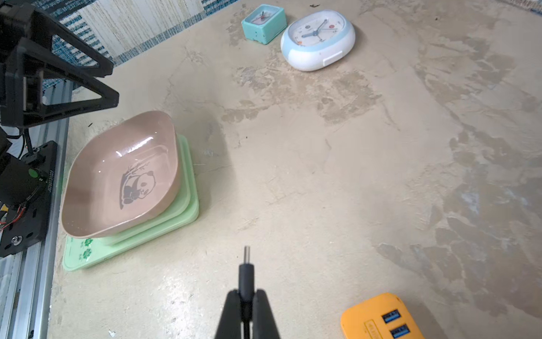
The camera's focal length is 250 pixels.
Input: Ranking the pink panda tray seen at (126, 179) and the black charging plug seen at (246, 274) by distance from the camera, which comes out farther?
Output: That would be the pink panda tray.
Input: What's the distance to the surface at (114, 40) from the camera position?
Output: Depth: 56.1 centimeters.
Input: need distance the black charging plug seen at (246, 274) to the surface at (13, 32)
Output: About 27.1 centimeters.
Input: What's the depth to the surface at (176, 231)?
Output: The surface at (176, 231) sits about 29.8 centimeters away.
Input: Can you tell how far the surface at (31, 255) is from the camera?
Output: Looks like 32.8 centimeters.
